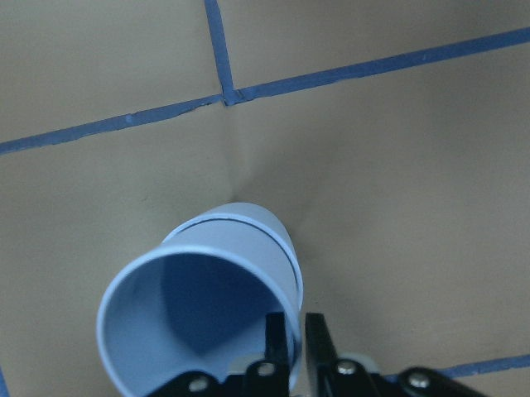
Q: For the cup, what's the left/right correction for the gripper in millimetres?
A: 56 to the left
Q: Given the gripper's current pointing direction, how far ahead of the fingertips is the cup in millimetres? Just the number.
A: 51
